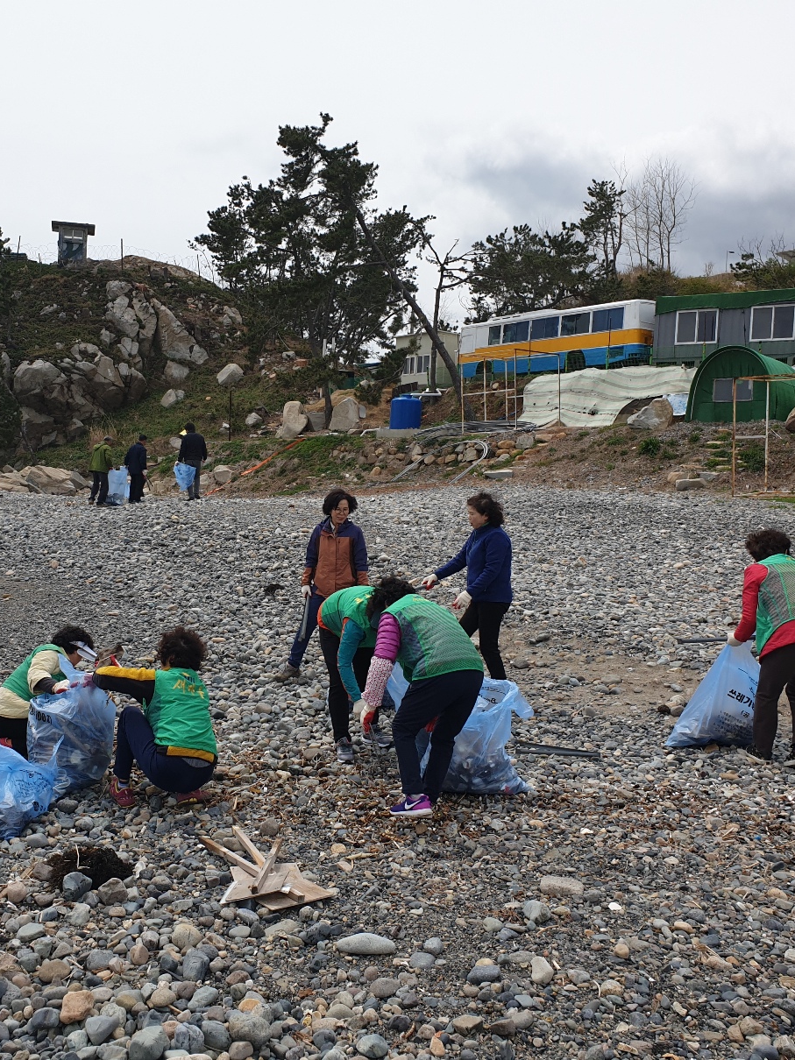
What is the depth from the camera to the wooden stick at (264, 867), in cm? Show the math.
Edge pixels: (276, 841), (256, 892)
Actual size parallel to the image plane ≈ 30.8 cm
Size in the image = √((276 − 256)² + (892 − 841)²) = 55 px
Focal length ≈ 900 px
Depth = focal length × actual size / size in the image = 900 × 30.8 / 55 = 504.0 cm
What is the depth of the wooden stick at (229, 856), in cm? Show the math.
Edge pixels: (199, 838), (258, 872)
Actual size parallel to the image plane ≈ 39.9 cm
Size in the image = √((258 − 199)² + (872 − 838)²) = 68 px
Depth = focal length × actual size / size in the image = 900 × 39.9 / 68 = 528.1 cm
